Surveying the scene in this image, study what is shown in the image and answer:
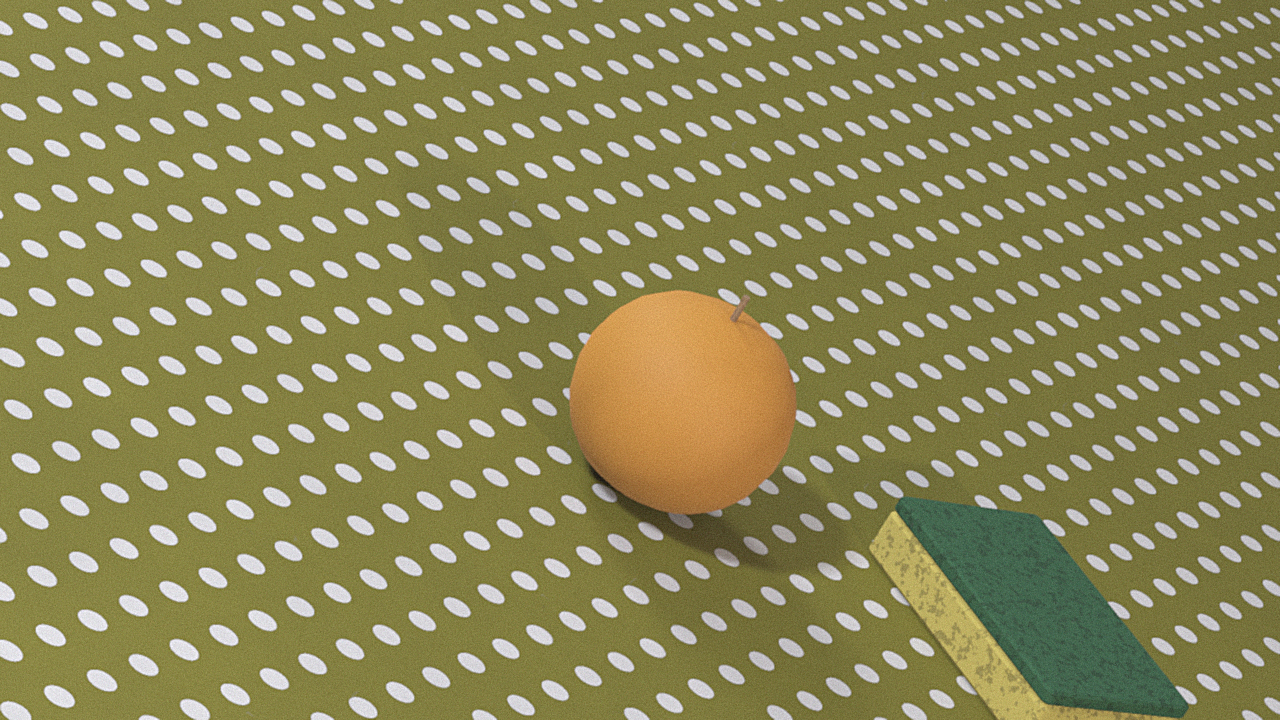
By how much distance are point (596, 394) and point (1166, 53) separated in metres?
0.761

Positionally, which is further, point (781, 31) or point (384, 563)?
point (781, 31)

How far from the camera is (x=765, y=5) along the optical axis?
223.4 cm

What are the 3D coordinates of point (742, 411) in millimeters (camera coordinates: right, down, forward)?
(35, 18, 1742)

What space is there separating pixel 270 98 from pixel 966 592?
1.079 ft

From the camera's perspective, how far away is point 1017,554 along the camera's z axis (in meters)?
1.835

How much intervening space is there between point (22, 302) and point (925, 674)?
13.57 inches

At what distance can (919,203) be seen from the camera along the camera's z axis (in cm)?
213.4

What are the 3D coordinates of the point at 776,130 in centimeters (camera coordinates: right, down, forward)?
(5.7, -9.6, 212.2)

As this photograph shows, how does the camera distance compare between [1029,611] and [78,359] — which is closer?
[78,359]

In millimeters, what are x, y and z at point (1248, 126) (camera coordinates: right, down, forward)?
(289, -111, 2416)

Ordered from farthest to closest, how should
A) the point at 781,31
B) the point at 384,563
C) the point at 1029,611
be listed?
the point at 781,31, the point at 1029,611, the point at 384,563

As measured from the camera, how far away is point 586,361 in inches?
69.30

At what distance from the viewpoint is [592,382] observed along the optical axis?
68.99 inches

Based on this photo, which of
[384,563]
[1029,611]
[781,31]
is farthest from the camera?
[781,31]

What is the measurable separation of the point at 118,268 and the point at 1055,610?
35.6cm

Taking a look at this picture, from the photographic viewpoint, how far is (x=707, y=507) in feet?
5.783

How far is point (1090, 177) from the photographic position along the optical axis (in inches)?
88.88

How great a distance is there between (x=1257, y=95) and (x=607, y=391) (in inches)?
31.08

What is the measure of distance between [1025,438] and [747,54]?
0.268 m

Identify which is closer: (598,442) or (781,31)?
(598,442)

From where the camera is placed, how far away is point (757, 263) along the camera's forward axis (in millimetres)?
2000

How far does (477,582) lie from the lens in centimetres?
167.5
